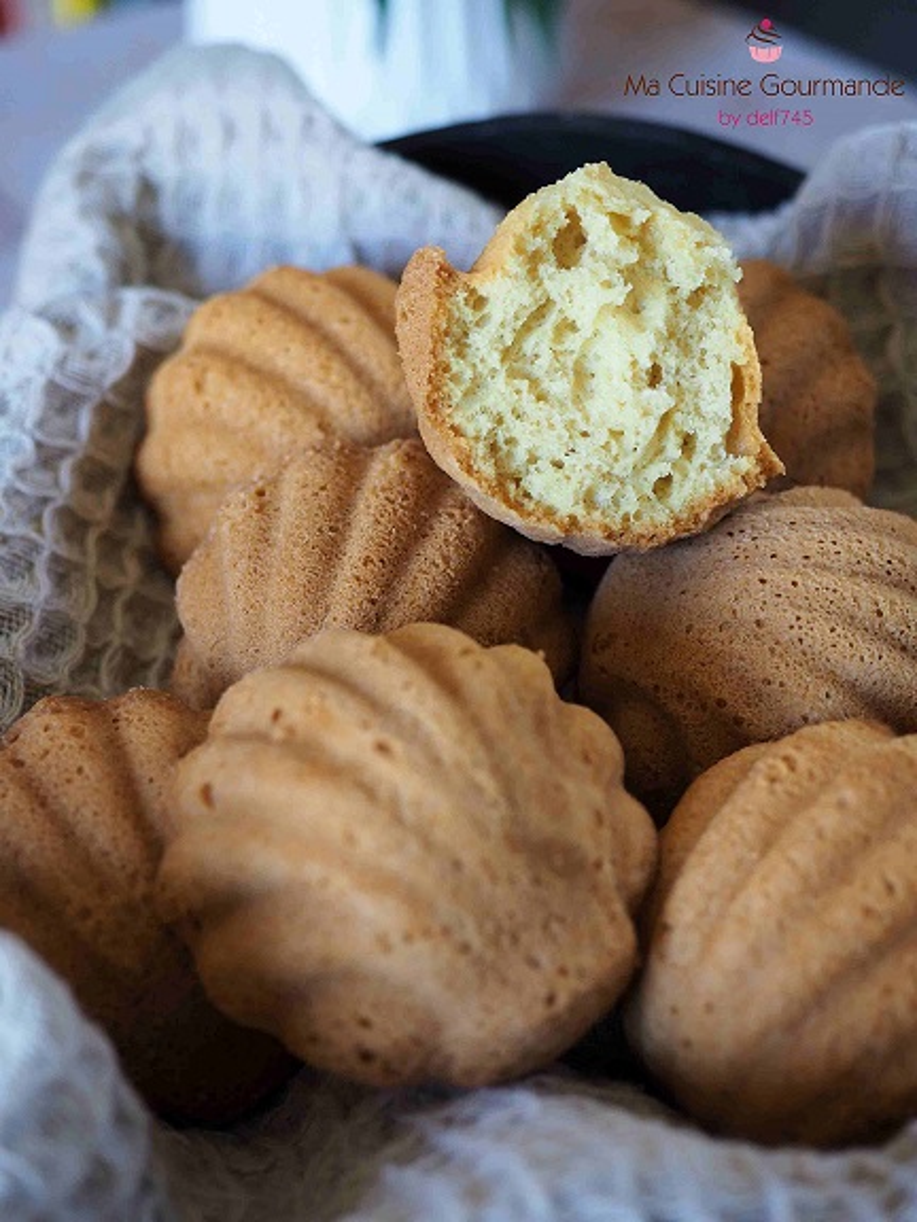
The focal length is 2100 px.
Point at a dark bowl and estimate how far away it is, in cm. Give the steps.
Location: (599, 141)
Opposite edges: (383, 145), (799, 175)
Apparent size = √((799 - 383)² + (175 - 145)²) = 417 px
Real size ≈ 8.0 cm
Distance from the camera = focal length × real size / apparent size = 2100 × 8.0 / 417 = 40.3 cm
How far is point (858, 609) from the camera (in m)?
0.313
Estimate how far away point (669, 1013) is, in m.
0.274
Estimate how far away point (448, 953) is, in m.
0.263
